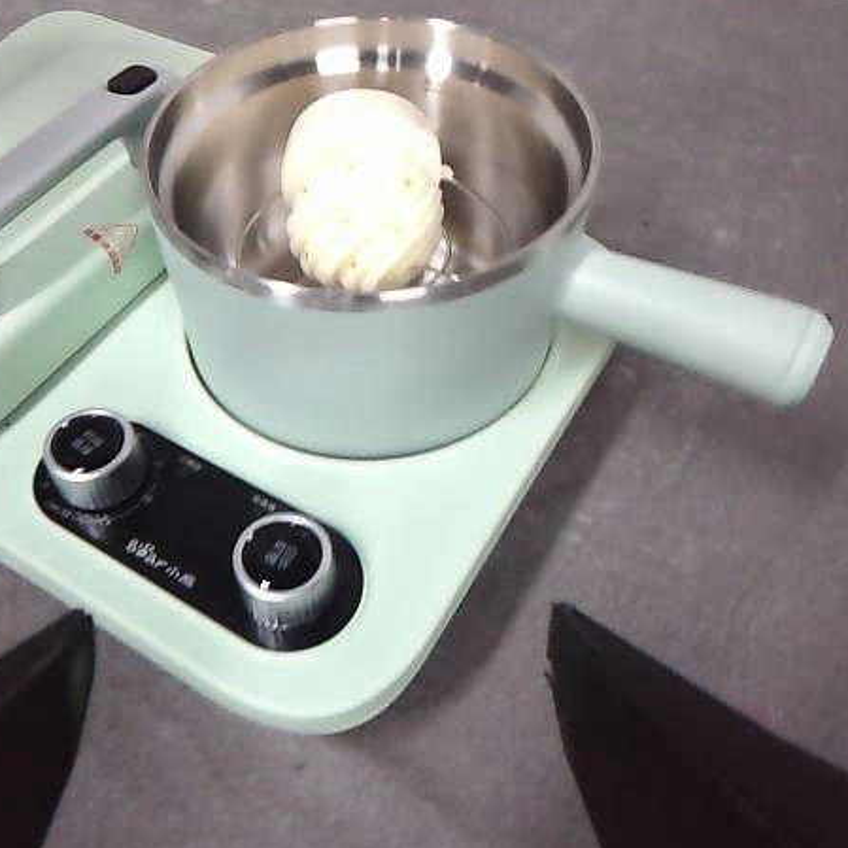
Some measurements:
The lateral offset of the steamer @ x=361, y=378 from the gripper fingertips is 0.014 m to the right.
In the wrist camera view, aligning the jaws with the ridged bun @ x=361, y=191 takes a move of 0.014 m to the right and 0.042 m up.
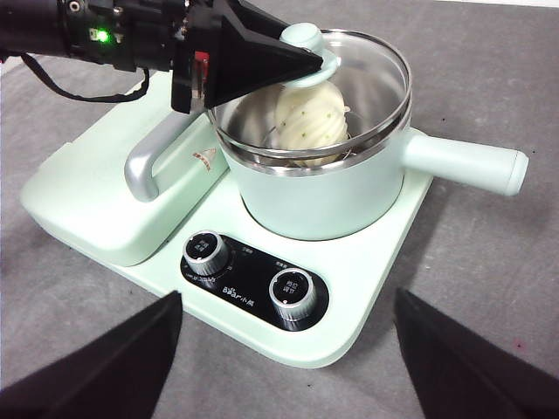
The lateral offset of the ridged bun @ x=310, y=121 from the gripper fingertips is 0.019 m to the right.
